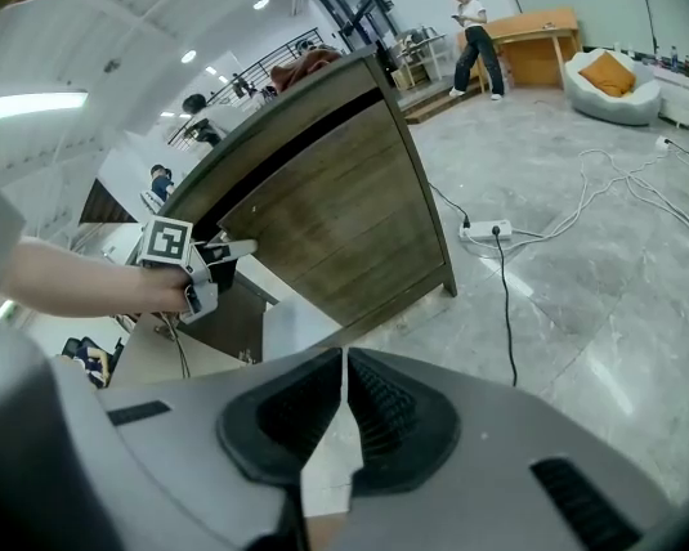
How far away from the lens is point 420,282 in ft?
1.851

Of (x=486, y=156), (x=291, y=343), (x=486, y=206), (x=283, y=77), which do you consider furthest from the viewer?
(x=486, y=156)

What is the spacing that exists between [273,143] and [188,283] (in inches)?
9.96

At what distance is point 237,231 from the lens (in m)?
0.340

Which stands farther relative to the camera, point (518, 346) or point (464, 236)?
point (464, 236)

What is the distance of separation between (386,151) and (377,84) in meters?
0.119

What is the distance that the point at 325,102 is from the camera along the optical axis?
23.5 centimetres

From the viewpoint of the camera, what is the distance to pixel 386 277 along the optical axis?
0.516 m

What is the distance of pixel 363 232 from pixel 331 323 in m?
0.356

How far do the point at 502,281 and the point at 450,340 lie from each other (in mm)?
292

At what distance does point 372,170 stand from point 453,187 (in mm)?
967

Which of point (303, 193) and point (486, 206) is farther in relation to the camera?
point (486, 206)

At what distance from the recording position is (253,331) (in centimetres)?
76.7

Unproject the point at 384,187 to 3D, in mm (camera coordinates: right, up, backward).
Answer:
(80, 174, -358)

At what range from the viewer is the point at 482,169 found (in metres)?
0.955

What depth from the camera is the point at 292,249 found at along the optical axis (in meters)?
0.396

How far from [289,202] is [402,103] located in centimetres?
333.6

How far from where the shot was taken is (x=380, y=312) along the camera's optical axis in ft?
1.974

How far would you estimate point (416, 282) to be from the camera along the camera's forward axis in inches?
22.15

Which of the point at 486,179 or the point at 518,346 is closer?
the point at 518,346

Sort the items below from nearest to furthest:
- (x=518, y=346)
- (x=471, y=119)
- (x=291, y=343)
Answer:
(x=518, y=346) < (x=291, y=343) < (x=471, y=119)

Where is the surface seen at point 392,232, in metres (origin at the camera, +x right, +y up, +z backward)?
(0.109, 0.098, -0.430)

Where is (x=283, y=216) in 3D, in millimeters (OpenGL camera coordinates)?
(-115, 109, -348)
